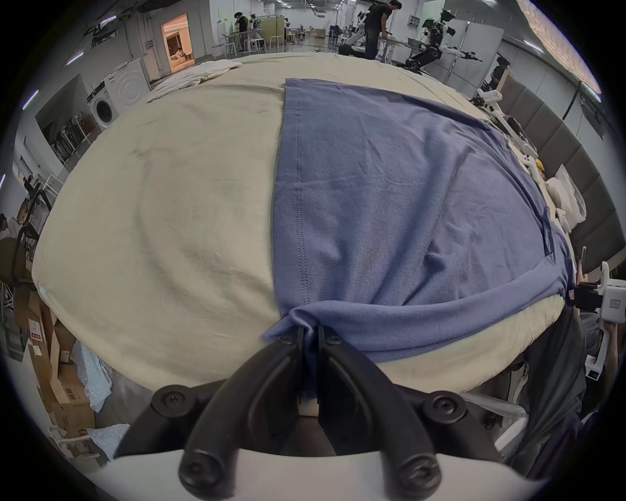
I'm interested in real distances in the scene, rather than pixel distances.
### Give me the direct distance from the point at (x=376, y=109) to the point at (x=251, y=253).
29.5 centimeters

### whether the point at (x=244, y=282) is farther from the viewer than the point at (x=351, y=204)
Nope

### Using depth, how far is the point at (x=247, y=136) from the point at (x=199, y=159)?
5.9 centimeters

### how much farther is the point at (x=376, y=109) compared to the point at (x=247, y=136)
6.2 centimeters

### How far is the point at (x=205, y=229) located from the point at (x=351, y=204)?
13.5 centimeters

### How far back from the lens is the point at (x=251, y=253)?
14.2 centimeters

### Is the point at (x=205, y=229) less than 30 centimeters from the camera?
Yep

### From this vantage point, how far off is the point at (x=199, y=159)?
15.5 centimeters

